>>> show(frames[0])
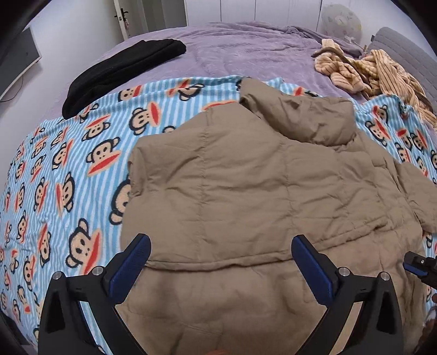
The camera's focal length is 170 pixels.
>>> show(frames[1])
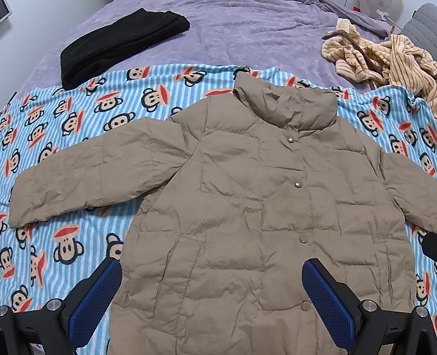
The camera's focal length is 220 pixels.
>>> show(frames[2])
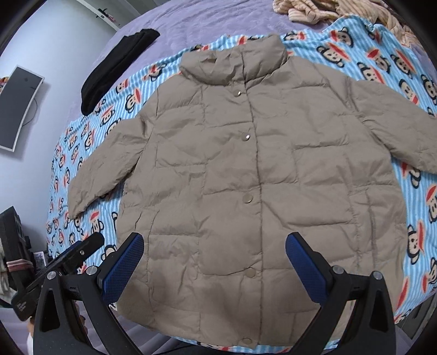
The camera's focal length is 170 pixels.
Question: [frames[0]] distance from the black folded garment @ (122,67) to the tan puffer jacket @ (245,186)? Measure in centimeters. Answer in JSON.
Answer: {"value_cm": 52.3}

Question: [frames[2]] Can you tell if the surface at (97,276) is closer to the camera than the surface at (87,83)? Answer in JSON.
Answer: {"value": true}

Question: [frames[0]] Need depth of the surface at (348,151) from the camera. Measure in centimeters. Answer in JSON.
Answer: {"value_cm": 23.8}

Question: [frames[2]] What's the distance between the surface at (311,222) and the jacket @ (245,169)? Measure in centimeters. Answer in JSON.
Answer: {"value_cm": 12.1}

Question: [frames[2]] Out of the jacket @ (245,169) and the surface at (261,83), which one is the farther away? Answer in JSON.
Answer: {"value": "surface at (261,83)"}

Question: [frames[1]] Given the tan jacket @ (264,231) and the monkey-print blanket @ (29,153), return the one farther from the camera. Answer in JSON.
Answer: {"value": "monkey-print blanket"}

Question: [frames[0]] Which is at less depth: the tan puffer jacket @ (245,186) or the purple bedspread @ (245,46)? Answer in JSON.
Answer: {"value": "tan puffer jacket"}

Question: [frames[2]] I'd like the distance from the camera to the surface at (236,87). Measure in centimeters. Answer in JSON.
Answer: {"value_cm": 29.0}

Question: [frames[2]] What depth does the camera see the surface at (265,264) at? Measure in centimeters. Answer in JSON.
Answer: {"value_cm": 19.9}

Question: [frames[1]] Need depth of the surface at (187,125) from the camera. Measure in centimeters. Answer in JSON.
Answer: {"value_cm": 40.7}

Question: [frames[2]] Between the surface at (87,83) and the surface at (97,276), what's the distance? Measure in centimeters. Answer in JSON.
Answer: {"value_cm": 93.4}

